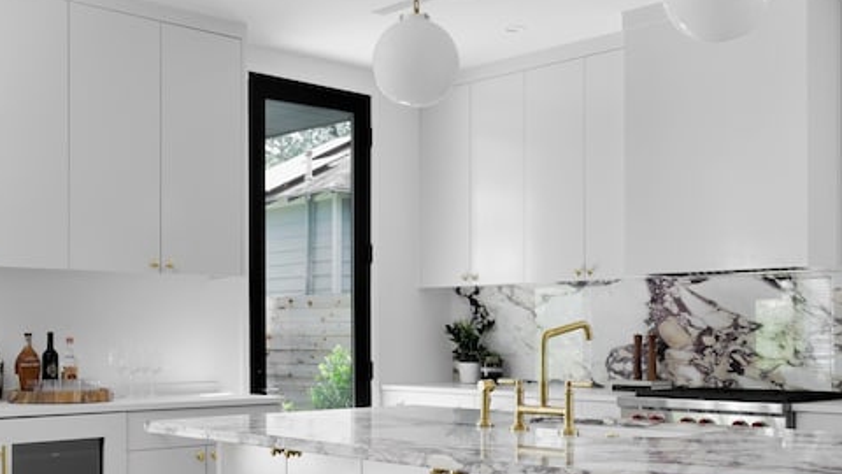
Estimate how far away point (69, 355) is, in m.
5.12
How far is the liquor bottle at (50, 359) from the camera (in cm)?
495.7
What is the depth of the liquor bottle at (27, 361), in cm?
486.7
